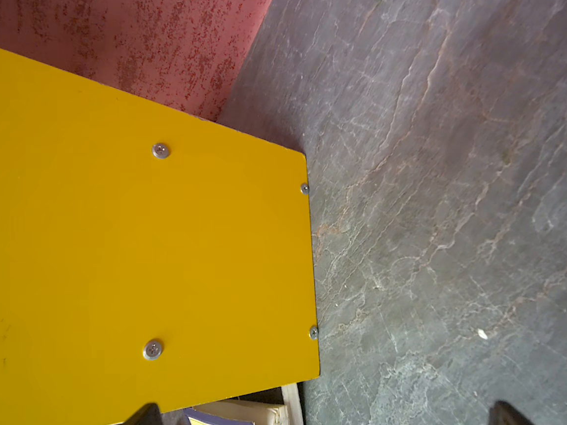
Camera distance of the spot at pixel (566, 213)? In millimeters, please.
155 mm
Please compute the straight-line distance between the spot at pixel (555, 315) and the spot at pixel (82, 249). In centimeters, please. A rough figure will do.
26 cm
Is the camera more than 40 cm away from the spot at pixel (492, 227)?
no
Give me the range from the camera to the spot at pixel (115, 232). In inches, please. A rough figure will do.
9 in
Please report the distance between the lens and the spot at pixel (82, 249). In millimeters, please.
210 mm
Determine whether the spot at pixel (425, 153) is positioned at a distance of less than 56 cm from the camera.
yes
